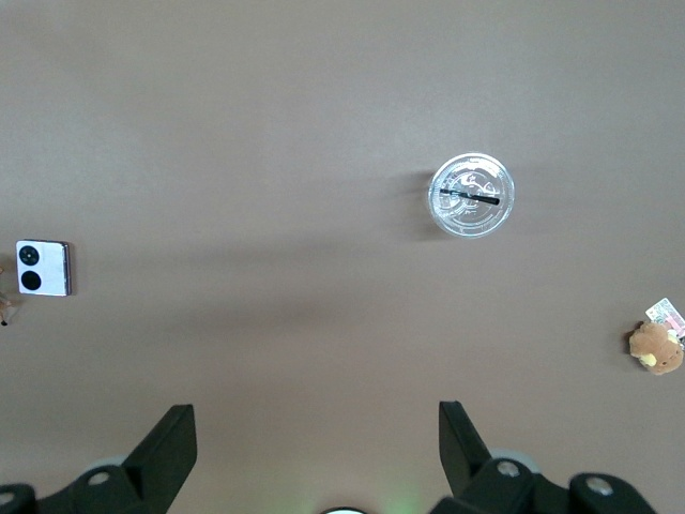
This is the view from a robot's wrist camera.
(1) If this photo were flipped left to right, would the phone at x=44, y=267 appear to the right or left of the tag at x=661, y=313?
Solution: right
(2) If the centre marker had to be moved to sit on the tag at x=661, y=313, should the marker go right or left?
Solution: right
